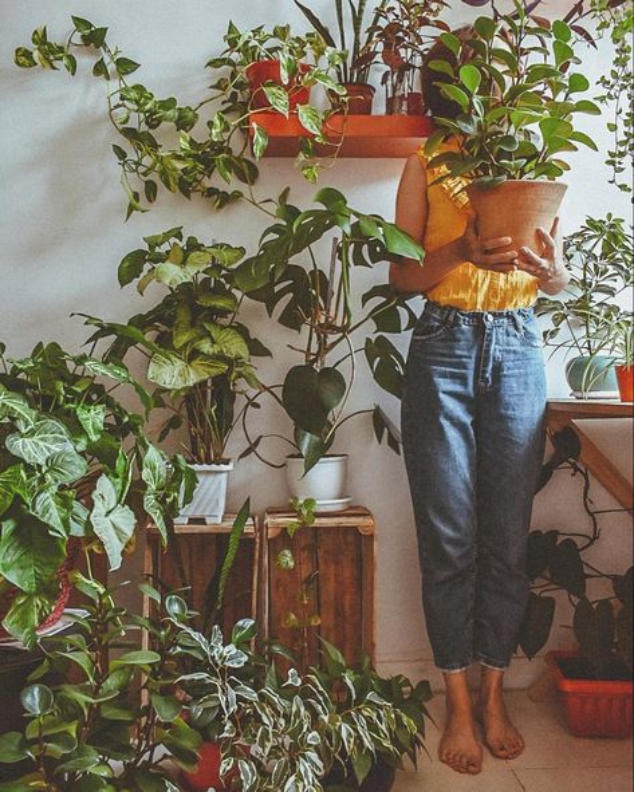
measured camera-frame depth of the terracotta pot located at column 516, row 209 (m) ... 2.733
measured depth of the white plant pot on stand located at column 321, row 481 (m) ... 3.379
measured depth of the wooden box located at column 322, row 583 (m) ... 3.358
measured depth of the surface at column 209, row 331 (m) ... 3.235
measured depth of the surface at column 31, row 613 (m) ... 2.612
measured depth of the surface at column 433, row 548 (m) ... 3.147
